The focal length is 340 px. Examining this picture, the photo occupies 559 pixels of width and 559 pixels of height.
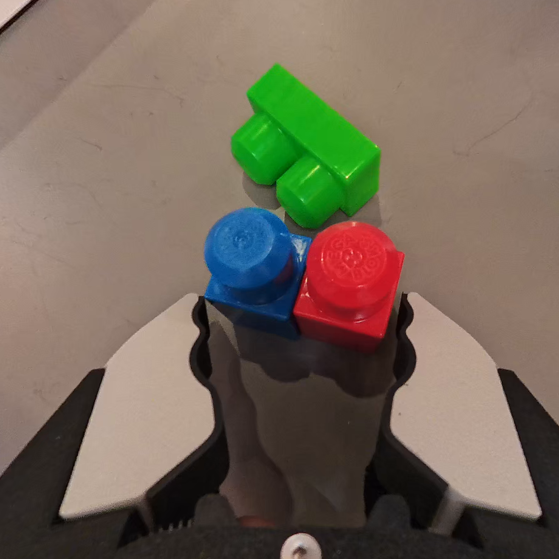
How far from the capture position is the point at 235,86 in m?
0.20

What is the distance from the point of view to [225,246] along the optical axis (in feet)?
0.34

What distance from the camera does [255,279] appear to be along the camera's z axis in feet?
0.33

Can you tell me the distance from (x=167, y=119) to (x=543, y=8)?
21.1cm

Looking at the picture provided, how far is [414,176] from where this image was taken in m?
0.17

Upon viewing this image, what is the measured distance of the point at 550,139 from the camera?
0.16 meters

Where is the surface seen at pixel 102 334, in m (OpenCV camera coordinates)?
(-0.080, 0.027, 0.163)

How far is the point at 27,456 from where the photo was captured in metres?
0.07

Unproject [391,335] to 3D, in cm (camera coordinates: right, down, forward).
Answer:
(4.9, 2.5, 14.2)

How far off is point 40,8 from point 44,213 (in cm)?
14.7

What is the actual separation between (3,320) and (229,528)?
0.17 meters

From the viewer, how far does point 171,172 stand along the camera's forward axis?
190 mm

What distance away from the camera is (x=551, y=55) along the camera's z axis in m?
0.18

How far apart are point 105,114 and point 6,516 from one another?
0.21 metres

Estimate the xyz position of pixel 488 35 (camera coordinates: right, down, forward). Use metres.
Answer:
(0.113, -0.128, 0.191)

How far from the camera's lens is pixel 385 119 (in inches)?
7.17
